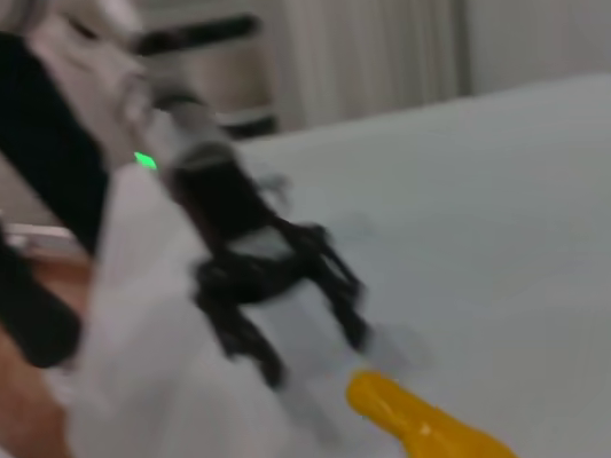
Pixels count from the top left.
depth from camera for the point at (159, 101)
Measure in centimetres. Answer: 45.7
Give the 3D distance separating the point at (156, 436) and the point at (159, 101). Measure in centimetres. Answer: 21.7
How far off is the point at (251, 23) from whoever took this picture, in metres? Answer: 0.409
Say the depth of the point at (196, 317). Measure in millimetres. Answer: 548
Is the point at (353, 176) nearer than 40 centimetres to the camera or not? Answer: No
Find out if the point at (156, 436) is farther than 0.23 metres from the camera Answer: Yes
